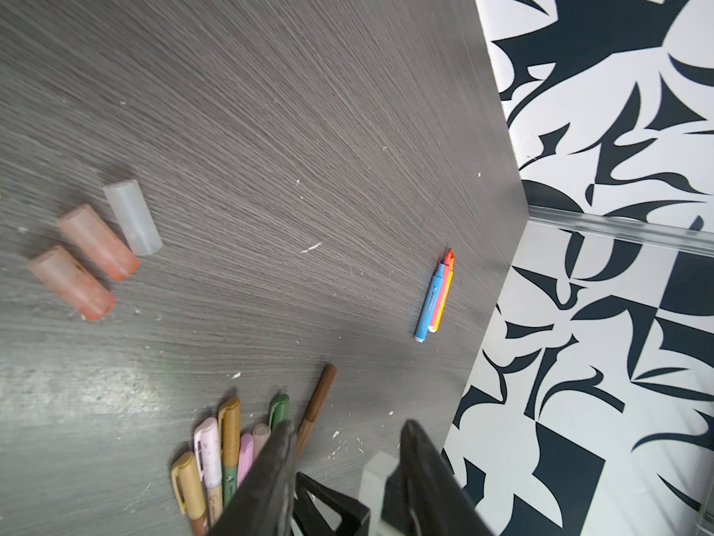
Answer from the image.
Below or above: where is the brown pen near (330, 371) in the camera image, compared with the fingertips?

The brown pen near (330, 371) appears above the fingertips in the camera image.

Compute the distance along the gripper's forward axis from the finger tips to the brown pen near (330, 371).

18.2cm from the fingertips.

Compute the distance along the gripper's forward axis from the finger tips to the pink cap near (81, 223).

7.8cm from the fingertips.

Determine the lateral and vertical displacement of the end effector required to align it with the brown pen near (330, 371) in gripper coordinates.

It's 1.3cm to the left and 15.3cm down in the gripper's frame.

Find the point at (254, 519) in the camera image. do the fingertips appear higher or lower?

The fingertips are higher in the camera image.

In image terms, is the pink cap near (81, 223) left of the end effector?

Yep.

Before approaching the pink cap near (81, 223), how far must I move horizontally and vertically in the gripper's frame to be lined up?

Aligning the claw with the pink cap near (81, 223) in the end effector's frame takes 12.5cm to the left and 3.8cm up.

